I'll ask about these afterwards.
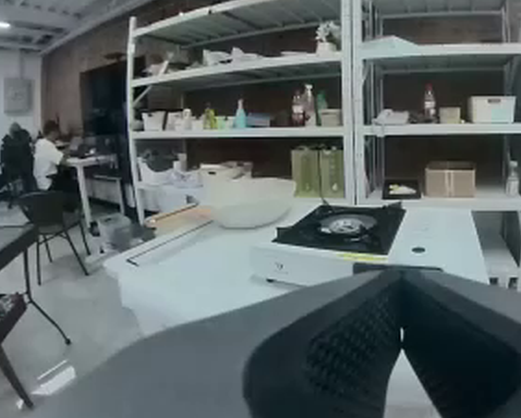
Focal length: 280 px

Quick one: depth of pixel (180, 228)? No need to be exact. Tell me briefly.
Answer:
Roughly 91 cm from the viewpoint.
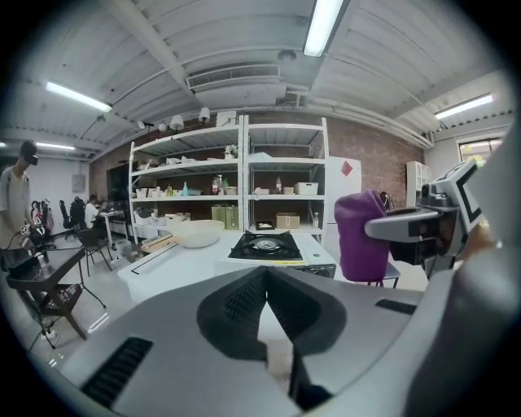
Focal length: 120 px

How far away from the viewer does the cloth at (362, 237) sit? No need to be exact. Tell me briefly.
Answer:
I'd say 14 cm.
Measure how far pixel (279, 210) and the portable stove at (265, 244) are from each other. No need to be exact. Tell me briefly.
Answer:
Around 164 cm.
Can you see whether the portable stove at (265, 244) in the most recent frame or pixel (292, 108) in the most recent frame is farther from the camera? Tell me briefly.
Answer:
That would be pixel (292, 108) in the most recent frame.
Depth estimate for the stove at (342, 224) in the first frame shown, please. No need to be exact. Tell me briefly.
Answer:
57 cm.
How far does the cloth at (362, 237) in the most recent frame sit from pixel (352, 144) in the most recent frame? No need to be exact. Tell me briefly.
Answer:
It comes to 267 cm.
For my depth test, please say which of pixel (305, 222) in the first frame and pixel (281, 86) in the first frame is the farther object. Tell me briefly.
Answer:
My answer is pixel (281, 86) in the first frame.
